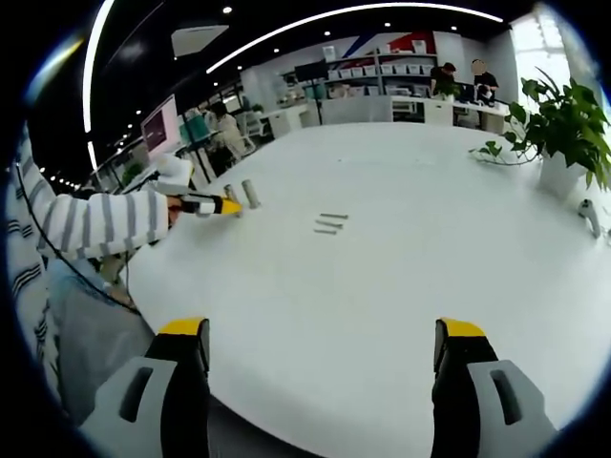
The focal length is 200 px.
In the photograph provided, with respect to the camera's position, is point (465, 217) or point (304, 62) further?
point (304, 62)

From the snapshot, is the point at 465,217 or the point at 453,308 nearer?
the point at 453,308

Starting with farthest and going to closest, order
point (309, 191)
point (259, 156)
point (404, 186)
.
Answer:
point (259, 156) → point (309, 191) → point (404, 186)

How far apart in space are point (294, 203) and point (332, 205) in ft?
0.275

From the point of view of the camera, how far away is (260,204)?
1.464 feet

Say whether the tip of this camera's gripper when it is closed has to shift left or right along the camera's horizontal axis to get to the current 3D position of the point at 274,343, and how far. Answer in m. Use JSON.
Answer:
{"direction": "left", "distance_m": 0.049}

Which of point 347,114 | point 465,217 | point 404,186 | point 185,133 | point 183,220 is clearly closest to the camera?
point 465,217

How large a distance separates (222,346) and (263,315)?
0.067 m

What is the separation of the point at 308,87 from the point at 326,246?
4.167 metres

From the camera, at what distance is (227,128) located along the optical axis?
2.005m

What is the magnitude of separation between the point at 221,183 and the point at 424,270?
66.7cm

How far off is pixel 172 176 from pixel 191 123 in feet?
5.859

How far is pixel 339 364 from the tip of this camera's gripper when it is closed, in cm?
8.1

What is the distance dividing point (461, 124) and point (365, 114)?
3.464m

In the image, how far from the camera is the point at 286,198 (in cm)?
43.7

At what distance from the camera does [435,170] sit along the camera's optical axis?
0.416 metres

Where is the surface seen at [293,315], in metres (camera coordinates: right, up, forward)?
(-0.026, -0.096, 0.221)

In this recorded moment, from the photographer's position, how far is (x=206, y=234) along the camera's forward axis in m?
0.402

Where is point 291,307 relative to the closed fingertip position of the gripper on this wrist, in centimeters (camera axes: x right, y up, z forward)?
(-3.3, -2.8, 10.4)

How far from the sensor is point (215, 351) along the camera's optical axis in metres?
0.193

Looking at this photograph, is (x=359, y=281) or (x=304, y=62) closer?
(x=359, y=281)

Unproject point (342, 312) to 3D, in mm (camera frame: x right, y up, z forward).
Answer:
(30, -89, 212)

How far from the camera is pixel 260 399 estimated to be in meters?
0.145

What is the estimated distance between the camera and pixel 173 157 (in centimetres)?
27.9

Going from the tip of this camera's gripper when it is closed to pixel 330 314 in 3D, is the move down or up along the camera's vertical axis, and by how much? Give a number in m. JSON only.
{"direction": "down", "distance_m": 0.029}

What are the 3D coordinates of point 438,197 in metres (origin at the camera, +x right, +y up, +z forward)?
(0.236, 0.068, 0.333)

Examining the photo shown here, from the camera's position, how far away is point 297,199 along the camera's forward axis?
0.425 m
